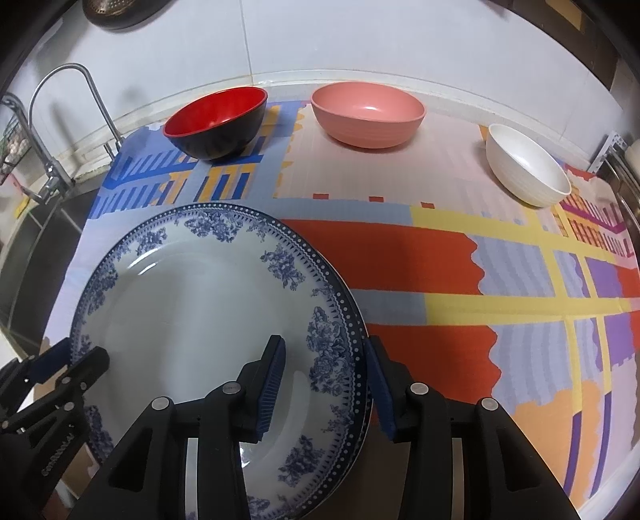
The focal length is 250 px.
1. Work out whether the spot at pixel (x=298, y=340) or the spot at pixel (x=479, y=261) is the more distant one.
The spot at pixel (x=479, y=261).
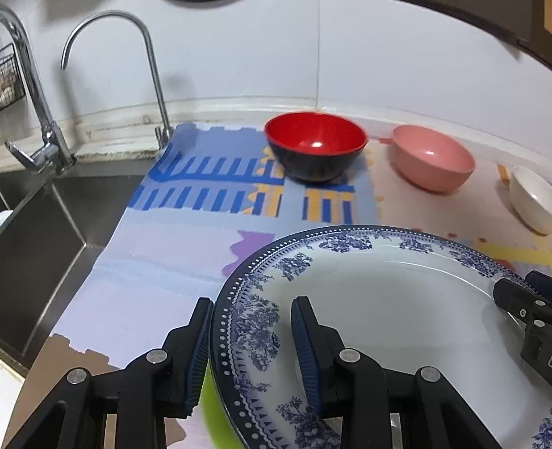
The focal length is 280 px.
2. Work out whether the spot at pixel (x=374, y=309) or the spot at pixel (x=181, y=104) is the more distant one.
The spot at pixel (x=181, y=104).
